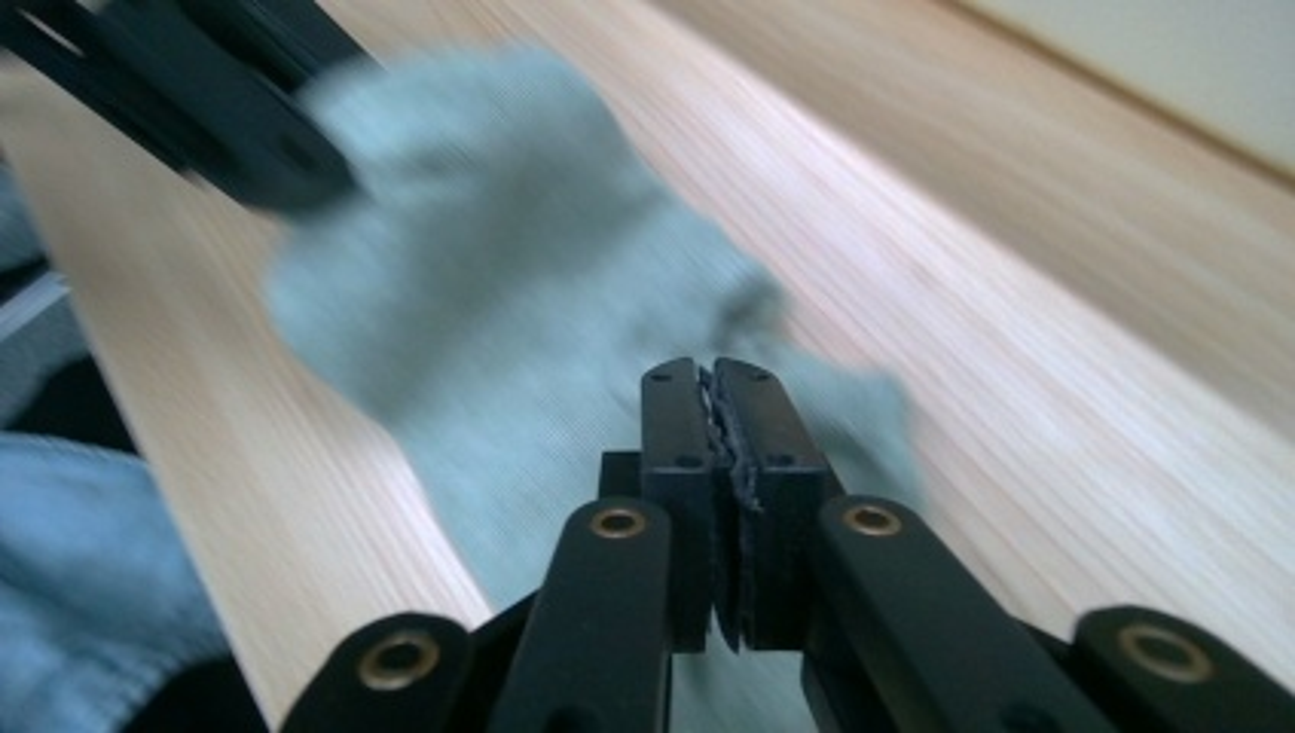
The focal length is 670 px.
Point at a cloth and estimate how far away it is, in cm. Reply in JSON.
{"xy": [514, 273], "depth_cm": 12.1}
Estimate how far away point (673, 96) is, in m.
0.17
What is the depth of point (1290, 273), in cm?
12.2
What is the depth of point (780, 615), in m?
0.07
